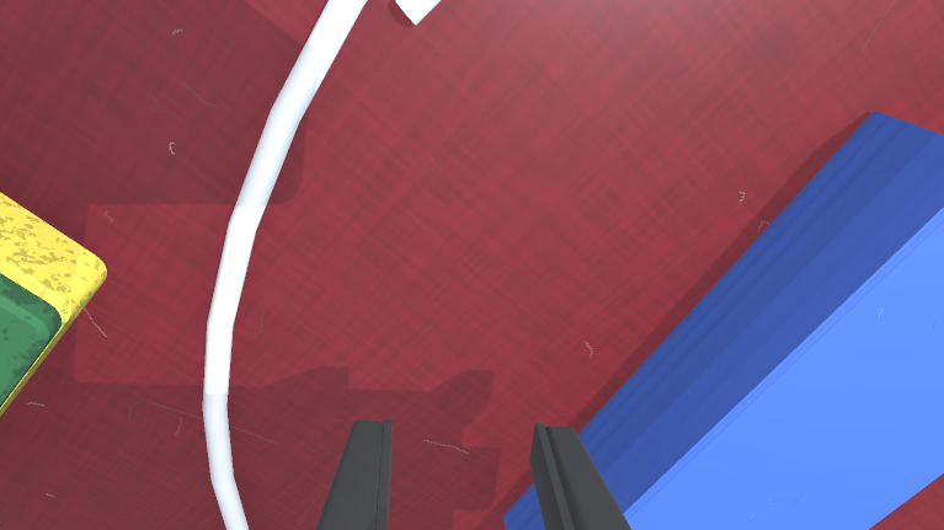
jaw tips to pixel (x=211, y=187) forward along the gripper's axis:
24 millimetres
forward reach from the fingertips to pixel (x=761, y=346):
6 millimetres
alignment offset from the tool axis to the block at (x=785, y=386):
51 millimetres to the right, 11 millimetres up
